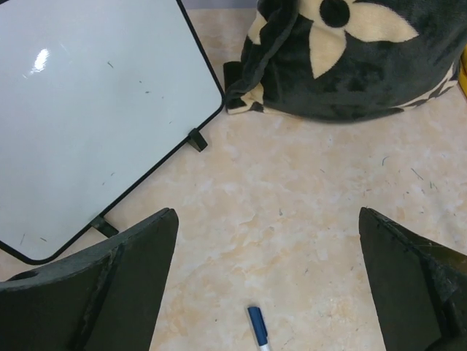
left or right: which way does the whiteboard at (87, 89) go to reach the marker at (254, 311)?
Right.
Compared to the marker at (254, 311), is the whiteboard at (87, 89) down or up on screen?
Up.
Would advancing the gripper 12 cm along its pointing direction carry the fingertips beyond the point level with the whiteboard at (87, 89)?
No.
